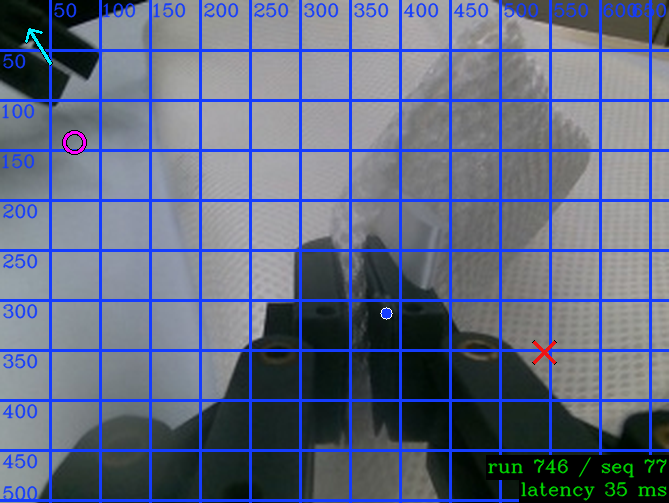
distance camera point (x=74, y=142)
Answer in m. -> 0.319
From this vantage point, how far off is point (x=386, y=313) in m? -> 0.082
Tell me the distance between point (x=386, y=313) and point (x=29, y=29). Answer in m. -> 0.357
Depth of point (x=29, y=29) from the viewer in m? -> 0.310
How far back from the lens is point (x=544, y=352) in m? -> 0.173
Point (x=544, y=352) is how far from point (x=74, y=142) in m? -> 0.317
